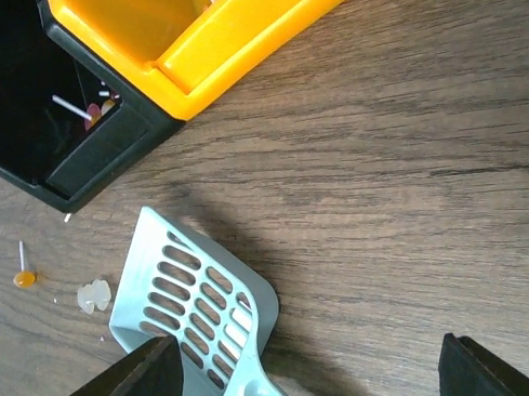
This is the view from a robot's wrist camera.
To keep clear of the scoop at [186, 290], which way should the gripper head, left or right, from the camera's view?
a. left b. right
Answer: b.
If the scoop at [186, 290] slid straight away from the gripper, which way would it move across this image, left or right?
a. left b. right
Answer: a.
